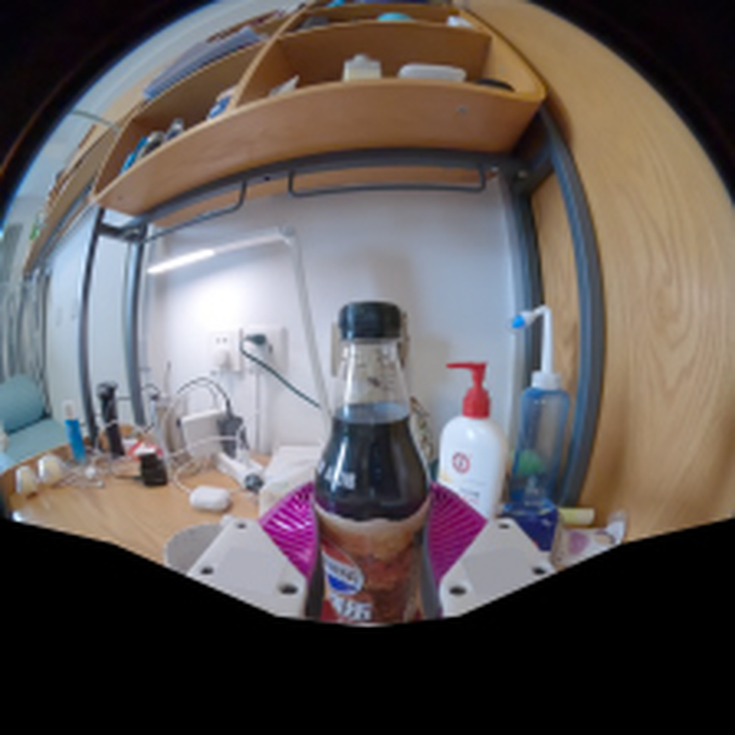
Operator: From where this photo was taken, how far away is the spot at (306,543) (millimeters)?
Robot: ~85 millimetres.
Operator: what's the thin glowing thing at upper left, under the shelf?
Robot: A desk lamp
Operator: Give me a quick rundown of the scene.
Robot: A gripper with magenta ribbed fingers is at a bottle of dark soda over a wooden desk. Behind it are a white pump bottle, a blue squeeze bottle, and a clutter of chargers and cables on the left. Wooden shelving on a grey metal frame runs overhead, with a wood panel on the right.
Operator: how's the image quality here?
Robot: Soft and low-res, with strong fisheye distortion
